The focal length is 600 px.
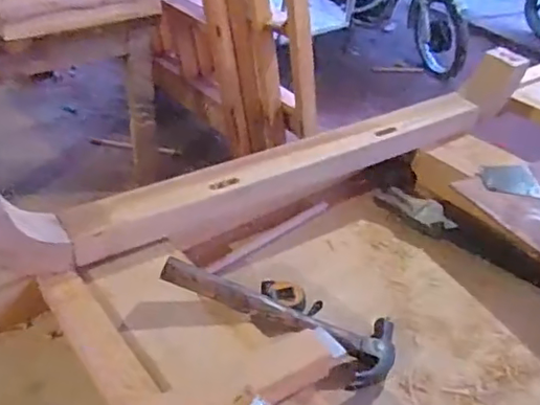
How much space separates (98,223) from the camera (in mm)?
838

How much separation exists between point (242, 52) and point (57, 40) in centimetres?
66.5

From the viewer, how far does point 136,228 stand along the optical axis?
2.839 ft

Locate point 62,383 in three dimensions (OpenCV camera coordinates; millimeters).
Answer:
(-273, 238, 791)

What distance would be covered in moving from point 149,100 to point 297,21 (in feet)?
1.996

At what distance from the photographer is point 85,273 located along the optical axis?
0.828 meters

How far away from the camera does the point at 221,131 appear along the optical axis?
2.413 m

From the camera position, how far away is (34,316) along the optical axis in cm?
83.7

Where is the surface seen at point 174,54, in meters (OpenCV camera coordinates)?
(-0.403, -0.620, 2.515)

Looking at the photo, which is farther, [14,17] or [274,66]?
[274,66]

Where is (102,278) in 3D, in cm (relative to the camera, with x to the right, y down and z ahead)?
(-23.3, 10.6, 83.2)

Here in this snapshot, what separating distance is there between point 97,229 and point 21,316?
0.162m

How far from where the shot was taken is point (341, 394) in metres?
0.759

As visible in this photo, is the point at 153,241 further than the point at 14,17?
No

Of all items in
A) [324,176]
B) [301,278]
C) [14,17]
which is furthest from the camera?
[14,17]

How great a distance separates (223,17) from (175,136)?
0.522 meters

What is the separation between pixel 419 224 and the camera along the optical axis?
1.027 metres

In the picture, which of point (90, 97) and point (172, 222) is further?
point (90, 97)

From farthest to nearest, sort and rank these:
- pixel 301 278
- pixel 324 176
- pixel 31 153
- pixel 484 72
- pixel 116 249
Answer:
pixel 31 153
pixel 484 72
pixel 324 176
pixel 301 278
pixel 116 249

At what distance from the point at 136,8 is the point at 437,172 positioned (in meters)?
1.269

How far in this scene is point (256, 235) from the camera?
1.004 m

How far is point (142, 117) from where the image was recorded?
220.9cm

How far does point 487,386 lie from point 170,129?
181.0 centimetres
